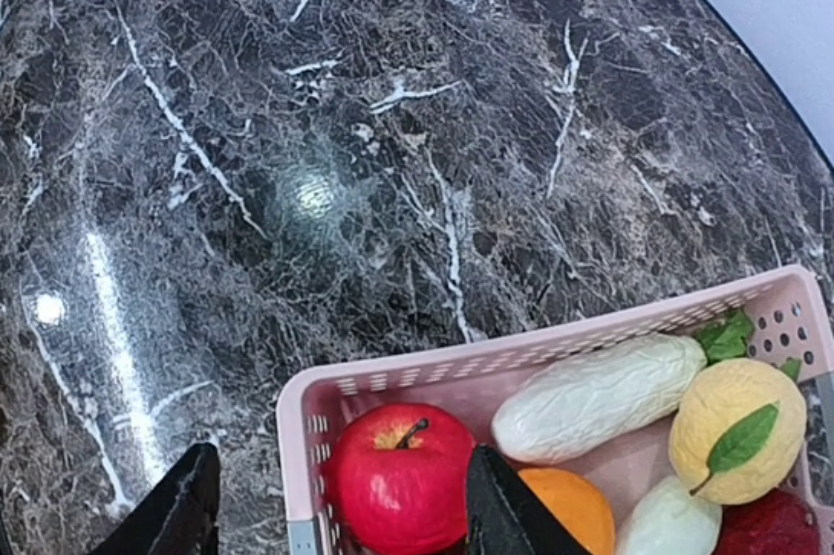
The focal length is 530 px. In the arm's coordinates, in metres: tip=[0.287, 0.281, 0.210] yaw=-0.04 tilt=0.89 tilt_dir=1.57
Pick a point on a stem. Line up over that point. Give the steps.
Stem: at (421, 425)
Where the gripper would land: (356, 453)
Error right in the image ≈ 0.030 m
Error up in the image ≈ 0.012 m
Image right, in the arm's axes = (cos(yaw), sin(yaw)) = (cos(-0.04), sin(-0.04)) = (0.999, -0.040)
Image up, in the arm's axes = (-sin(yaw), cos(yaw)) = (0.040, 0.999)
Move = error right · image right + error up · image up = 0.030 · (0.999, -0.040) + 0.012 · (0.040, 0.999) = (0.030, 0.011) m
Target = tip + move = (0.287, 0.281) + (0.030, 0.011) = (0.317, 0.292) m
Length of the move = √(0.030² + 0.011²) = 0.032 m
Lined up before the move (within 0.02 m)? 0.032 ≥ 0.02, so no
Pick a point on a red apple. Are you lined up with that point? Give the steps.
Red apple: at (397, 471)
Where the gripper would land: (356, 453)
Error right in the image ≈ 0.017 m
Error up in the image ≈ -0.007 m
Image right, in the arm's axes = (cos(yaw), sin(yaw)) = (cos(-0.04), sin(-0.04)) = (0.999, -0.040)
Image up, in the arm's axes = (-sin(yaw), cos(yaw)) = (0.040, 0.999)
Move = error right · image right + error up · image up = 0.017 · (0.999, -0.040) + (-0.007) · (0.040, 0.999) = (0.017, -0.008) m
Target = tip + move = (0.287, 0.281) + (0.017, -0.008) = (0.304, 0.273) m
Length of the move = √(0.017² + (-0.008)²) = 0.019 m
Lined up (within 0.02 m)? 0.019 < 0.02, so yes
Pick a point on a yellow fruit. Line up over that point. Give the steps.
Yellow fruit: at (730, 389)
Where the gripper would land: (356, 453)
Error right in the image ≈ 0.178 m
Error up in the image ≈ 0.010 m
Image right, in the arm's axes = (cos(yaw), sin(yaw)) = (cos(-0.04), sin(-0.04)) = (0.999, -0.040)
Image up, in the arm's axes = (-sin(yaw), cos(yaw)) = (0.040, 0.999)
Move = error right · image right + error up · image up = 0.178 · (0.999, -0.040) + 0.010 · (0.040, 0.999) = (0.178, 0.003) m
Target = tip + move = (0.287, 0.281) + (0.178, 0.003) = (0.465, 0.284) m
Length of the move = √(0.178² + 0.003²) = 0.178 m
Lined up before the move (within 0.02 m)? 0.178 ≥ 0.02, so no
